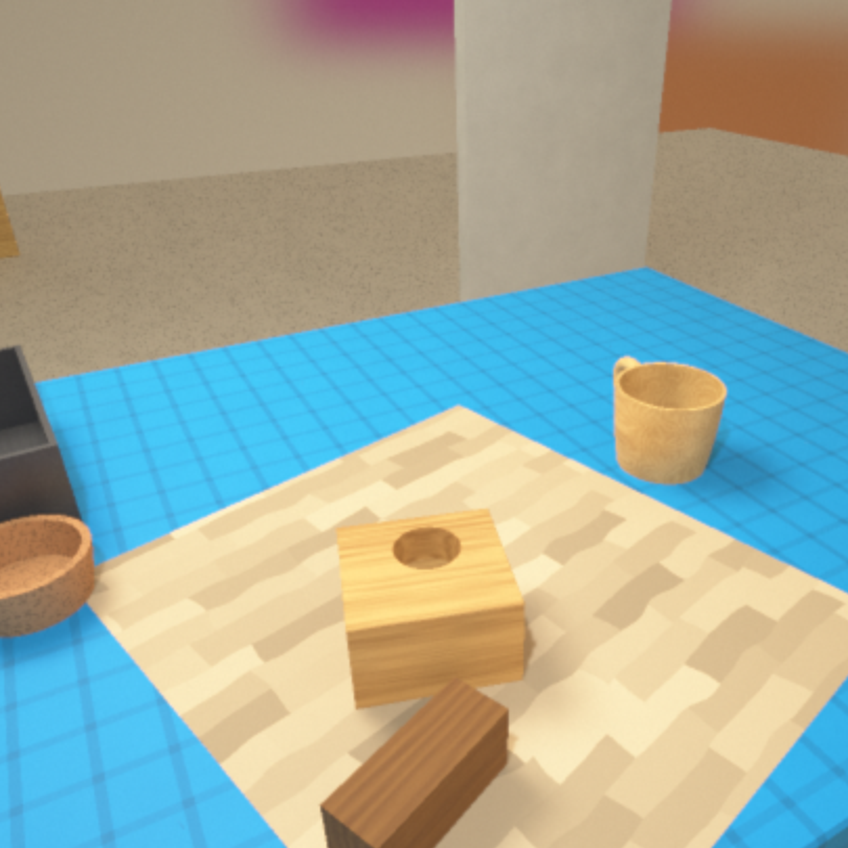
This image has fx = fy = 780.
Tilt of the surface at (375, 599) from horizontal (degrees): 0
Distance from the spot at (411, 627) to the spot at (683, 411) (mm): 234
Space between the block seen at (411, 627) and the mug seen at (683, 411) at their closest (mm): 138
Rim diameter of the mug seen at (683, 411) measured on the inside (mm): 67
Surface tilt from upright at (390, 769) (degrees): 90
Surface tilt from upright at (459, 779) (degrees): 1
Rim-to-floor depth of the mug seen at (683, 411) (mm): 55
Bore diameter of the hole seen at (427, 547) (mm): 34
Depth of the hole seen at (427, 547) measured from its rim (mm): 20
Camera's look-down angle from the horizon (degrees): 29
